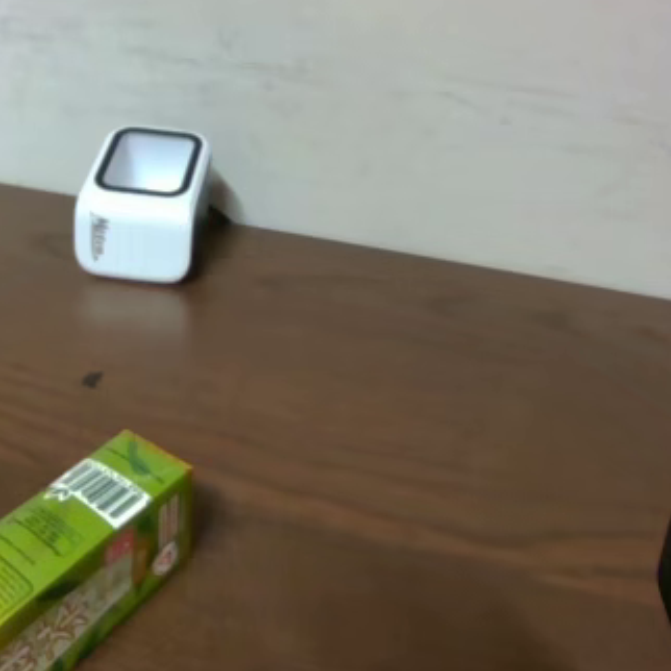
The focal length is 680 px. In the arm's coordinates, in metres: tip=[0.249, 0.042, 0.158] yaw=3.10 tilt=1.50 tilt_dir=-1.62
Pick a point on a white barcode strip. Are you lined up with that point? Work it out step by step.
White barcode strip: at (101, 488)
Going straight down, the gripper lands: below the image
Gap right in the image ≈ -0.068 m
Gap up in the image ≈ 0.120 m
Image right, in the arm's axes = (cos(yaw), sin(yaw)) = (cos(3.10), sin(3.10)) = (-0.999, 0.042)
Image up, in the arm's axes = (-sin(yaw), cos(yaw)) = (-0.042, -0.999)
Move = gap right * image right + gap up * image up = -0.068 * (-0.999, 0.042) + 0.120 * (-0.042, -0.999) = (0.063, -0.123) m
New position = tip + move = (0.249, 0.042) + (0.063, -0.123) = (0.312, -0.081) m
Length of the move = sqrt(0.063^2 + (-0.123)^2) = 0.138 m
Lined up (within 0.02 m)? 0.138 >= 0.02, so no
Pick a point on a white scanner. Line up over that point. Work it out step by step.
White scanner: at (142, 190)
Going straight down, the gripper lands: below the image
Gap right in the image ≈ -0.116 m
Gap up in the image ≈ 0.408 m
Image right, in the arm's axes = (cos(yaw), sin(yaw)) = (cos(3.10), sin(3.10)) = (-0.999, 0.042)
Image up, in the arm's axes = (-sin(yaw), cos(yaw)) = (-0.042, -0.999)
Move = gap right * image right + gap up * image up = -0.116 * (-0.999, 0.042) + 0.408 * (-0.042, -0.999) = (0.099, -0.412) m
New position = tip + move = (0.249, 0.042) + (0.099, -0.412) = (0.348, -0.370) m
Length of the move = sqrt(0.099^2 + (-0.412)^2) = 0.424 m
Already lined up (within 0.02 m)? 0.424 >= 0.02, so no
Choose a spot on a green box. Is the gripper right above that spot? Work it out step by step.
Green box: at (84, 551)
Going straight down, the gripper lands: below the image
Gap right in the image ≈ -0.066 m
Gap up in the image ≈ 0.092 m
Image right, in the arm's axes = (cos(yaw), sin(yaw)) = (cos(3.10), sin(3.10)) = (-0.999, 0.042)
Image up, in the arm's axes = (-sin(yaw), cos(yaw)) = (-0.042, -0.999)
Move = gap right * image right + gap up * image up = -0.066 * (-0.999, 0.042) + 0.092 * (-0.042, -0.999) = (0.062, -0.095) m
New position = tip + move = (0.249, 0.042) + (0.062, -0.095) = (0.311, -0.053) m
Length of the move = sqrt(0.062^2 + (-0.095)^2) = 0.113 m
Lined up (within 0.02 m)? 0.113 >= 0.02, so no
